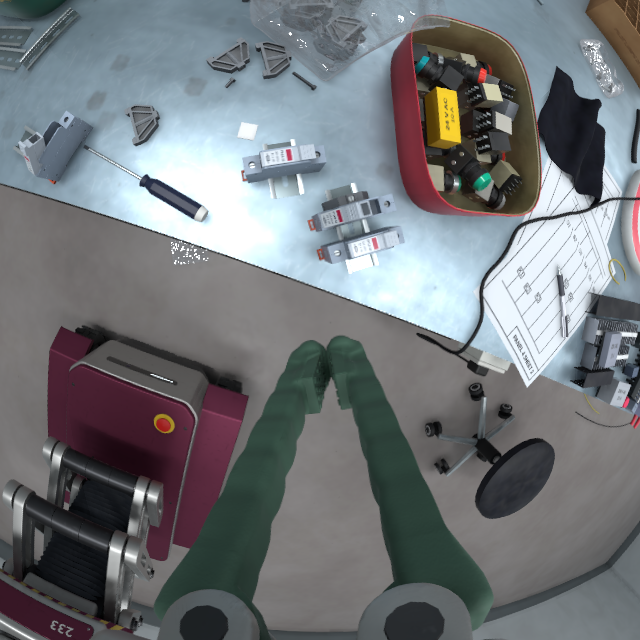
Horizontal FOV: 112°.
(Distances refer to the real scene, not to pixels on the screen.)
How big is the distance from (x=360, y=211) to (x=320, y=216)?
0.156 ft

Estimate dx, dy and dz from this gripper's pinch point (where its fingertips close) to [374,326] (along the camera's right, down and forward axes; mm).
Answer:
(150, -4, 750)

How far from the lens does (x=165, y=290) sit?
812 mm

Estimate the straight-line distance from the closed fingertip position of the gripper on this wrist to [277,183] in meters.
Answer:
0.236

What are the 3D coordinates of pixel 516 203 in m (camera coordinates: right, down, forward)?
(0.244, -0.145, 0.339)

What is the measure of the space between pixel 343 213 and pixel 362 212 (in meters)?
0.017

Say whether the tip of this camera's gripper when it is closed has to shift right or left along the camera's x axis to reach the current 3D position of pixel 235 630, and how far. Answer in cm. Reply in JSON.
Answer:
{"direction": "left", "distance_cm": 1.9}

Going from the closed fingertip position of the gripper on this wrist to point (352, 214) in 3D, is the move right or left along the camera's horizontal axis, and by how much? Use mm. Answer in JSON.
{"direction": "right", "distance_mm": 23}

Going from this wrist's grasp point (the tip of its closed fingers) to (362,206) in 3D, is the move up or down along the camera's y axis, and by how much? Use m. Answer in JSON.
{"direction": "up", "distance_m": 0.124}

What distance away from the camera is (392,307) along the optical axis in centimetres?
38.3

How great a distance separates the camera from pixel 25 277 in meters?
0.723

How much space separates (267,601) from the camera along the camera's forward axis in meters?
1.211

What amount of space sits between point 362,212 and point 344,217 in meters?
0.016

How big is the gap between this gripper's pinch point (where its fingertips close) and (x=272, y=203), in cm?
22.6

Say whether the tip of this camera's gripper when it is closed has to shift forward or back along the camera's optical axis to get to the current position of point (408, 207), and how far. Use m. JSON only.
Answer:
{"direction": "forward", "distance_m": 0.184}

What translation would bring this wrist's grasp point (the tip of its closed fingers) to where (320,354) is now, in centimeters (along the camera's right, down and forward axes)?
(-0.4, -0.5, -1.1)

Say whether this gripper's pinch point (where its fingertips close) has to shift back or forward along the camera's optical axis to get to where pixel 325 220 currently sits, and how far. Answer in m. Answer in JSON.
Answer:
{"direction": "forward", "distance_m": 0.120}

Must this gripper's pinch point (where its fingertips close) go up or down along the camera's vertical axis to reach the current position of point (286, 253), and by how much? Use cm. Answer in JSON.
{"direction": "up", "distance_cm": 9.4}

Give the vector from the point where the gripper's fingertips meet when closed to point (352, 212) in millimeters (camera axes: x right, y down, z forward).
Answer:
(23, -112, 92)

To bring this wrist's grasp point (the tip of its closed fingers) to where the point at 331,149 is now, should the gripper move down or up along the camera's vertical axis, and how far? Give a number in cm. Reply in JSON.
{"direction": "up", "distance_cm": 21.0}
